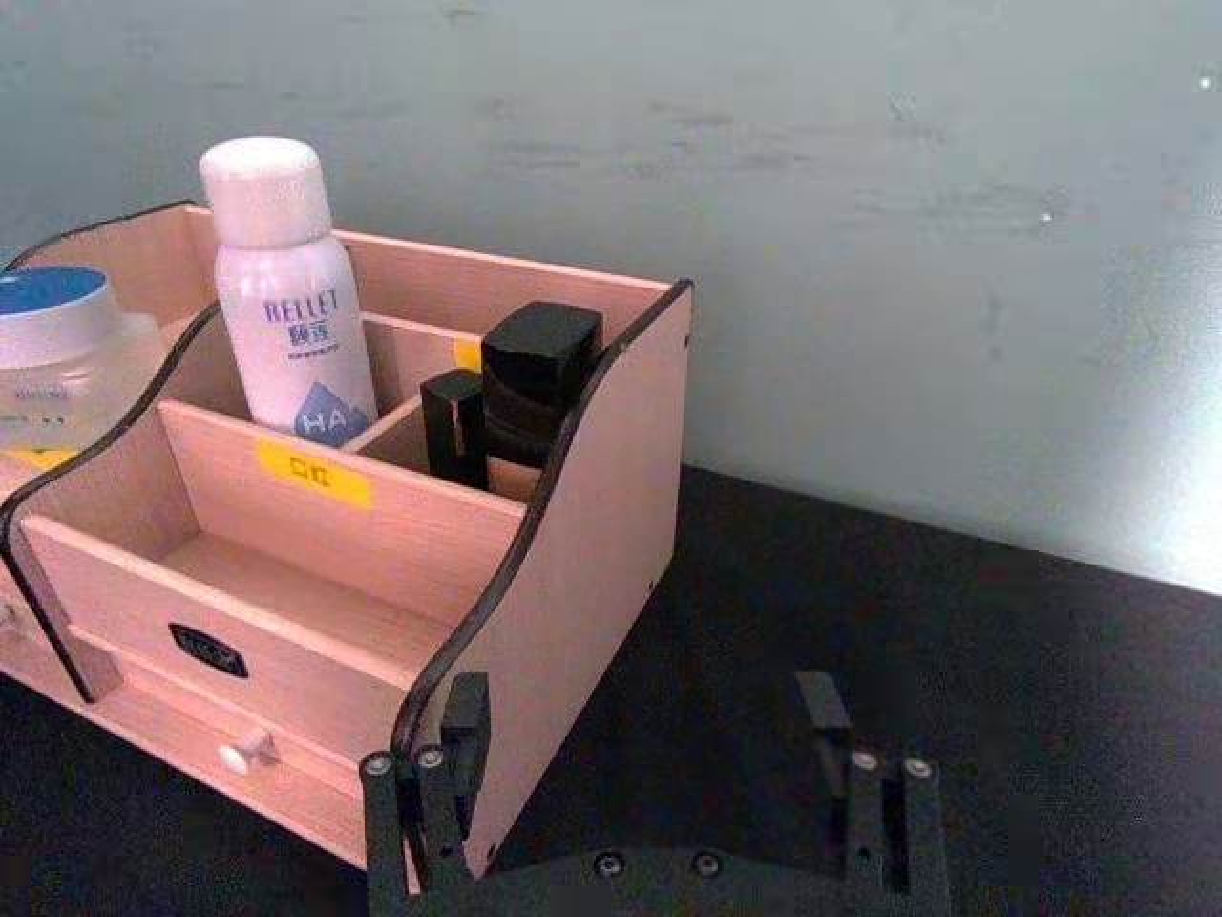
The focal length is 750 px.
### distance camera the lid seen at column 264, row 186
22.4 centimeters

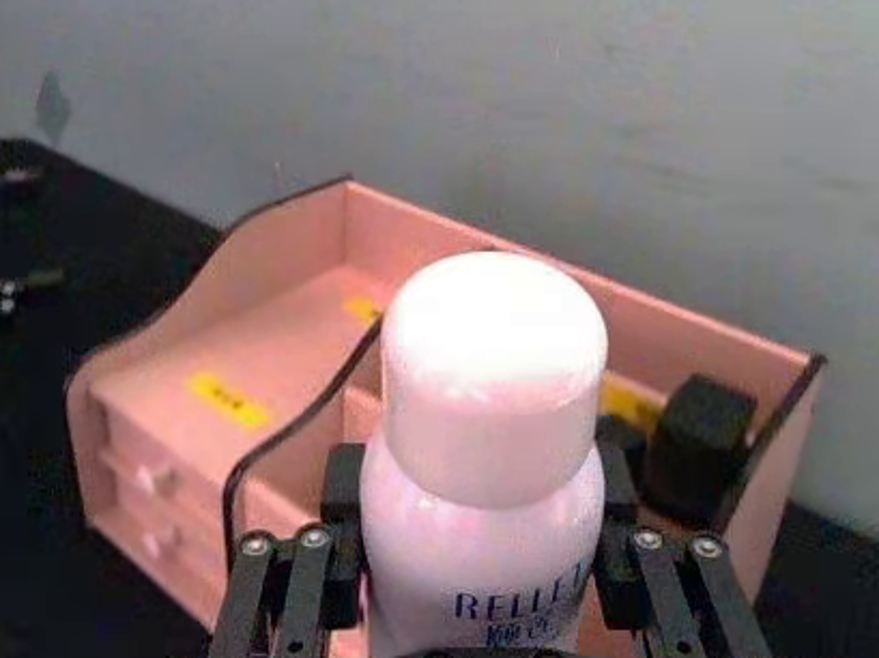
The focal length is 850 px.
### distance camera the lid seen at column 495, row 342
11.4 centimeters

